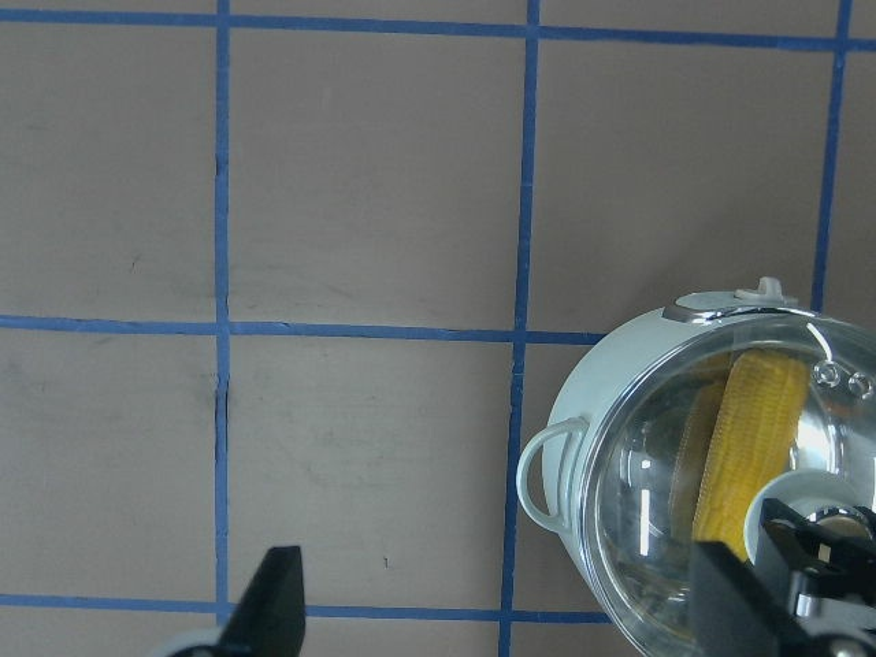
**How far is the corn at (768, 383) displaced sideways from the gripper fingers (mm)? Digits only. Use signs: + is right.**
208

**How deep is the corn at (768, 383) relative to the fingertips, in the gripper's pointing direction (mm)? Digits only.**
266

